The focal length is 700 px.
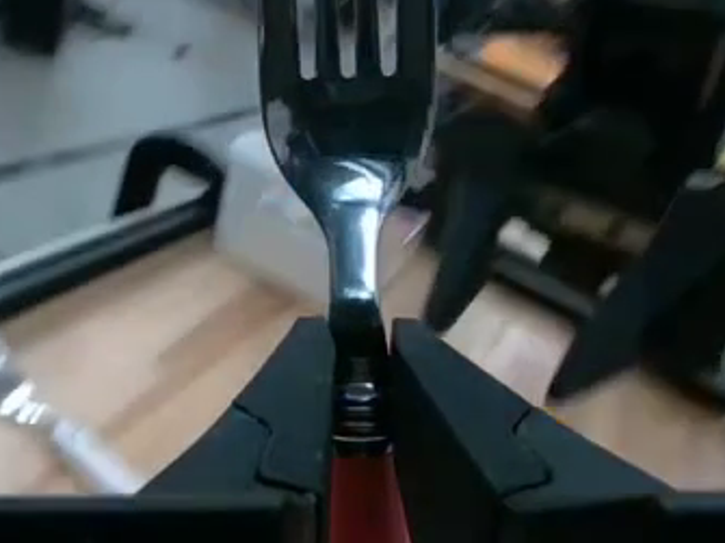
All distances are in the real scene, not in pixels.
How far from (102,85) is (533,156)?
328.3 cm

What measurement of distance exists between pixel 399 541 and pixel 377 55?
69 millimetres

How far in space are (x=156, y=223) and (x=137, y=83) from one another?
3.153m

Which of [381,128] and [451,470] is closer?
[451,470]

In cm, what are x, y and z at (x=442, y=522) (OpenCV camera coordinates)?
(0.8, 2.6, 7.5)

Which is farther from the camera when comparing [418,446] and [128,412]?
[128,412]

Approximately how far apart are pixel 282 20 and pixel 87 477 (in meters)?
0.265

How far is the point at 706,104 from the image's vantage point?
22.4cm

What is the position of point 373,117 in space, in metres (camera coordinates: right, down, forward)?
(0.001, -0.024, 0.107)

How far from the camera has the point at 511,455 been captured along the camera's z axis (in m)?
0.067

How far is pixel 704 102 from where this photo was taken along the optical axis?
224mm

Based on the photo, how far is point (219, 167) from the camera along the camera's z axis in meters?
0.535

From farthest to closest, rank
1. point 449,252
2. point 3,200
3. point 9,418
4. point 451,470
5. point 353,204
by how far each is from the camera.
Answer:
point 3,200, point 9,418, point 449,252, point 353,204, point 451,470

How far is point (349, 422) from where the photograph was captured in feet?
0.296

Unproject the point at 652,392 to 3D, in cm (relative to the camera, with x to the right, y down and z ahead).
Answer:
(22.7, 9.5, 58.1)

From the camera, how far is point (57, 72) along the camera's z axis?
3095mm

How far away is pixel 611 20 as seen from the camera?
219 millimetres

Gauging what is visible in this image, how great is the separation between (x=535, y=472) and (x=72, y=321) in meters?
0.372

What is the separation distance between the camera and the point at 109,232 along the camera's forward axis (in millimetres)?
452

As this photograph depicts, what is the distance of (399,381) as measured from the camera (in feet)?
0.288

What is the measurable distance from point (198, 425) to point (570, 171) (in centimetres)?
22.7

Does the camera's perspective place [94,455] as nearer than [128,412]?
Yes

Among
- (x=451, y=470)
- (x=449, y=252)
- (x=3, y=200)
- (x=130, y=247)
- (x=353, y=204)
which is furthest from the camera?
(x=3, y=200)
